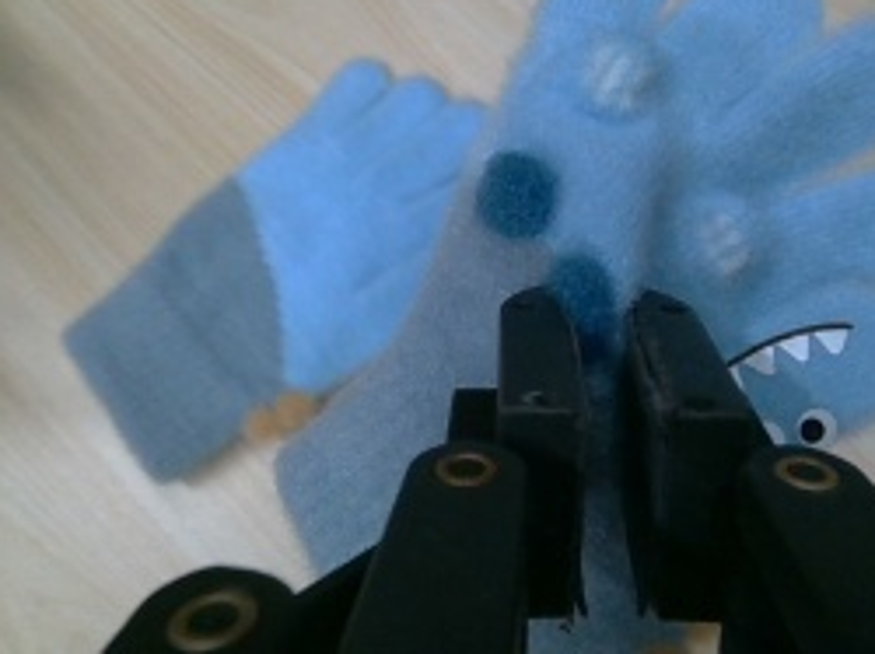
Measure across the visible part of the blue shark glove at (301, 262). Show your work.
Real size: about 13.3 cm
Endpoints: (123, 428), (473, 105)
Size in the image = sqrt((473 - 123)^2 + (428 - 105)^2) = 476 px
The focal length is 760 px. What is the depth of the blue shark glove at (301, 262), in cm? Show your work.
Depth = focal length * real size / size in the image = 760 * 13.3 / 476 = 21.2 cm
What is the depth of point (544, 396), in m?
0.076
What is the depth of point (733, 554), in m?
0.069
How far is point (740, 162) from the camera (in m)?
0.098
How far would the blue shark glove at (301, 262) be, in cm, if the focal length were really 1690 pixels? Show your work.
Depth = focal length * real size / size in the image = 1690 * 13.3 / 476 = 47.2 cm
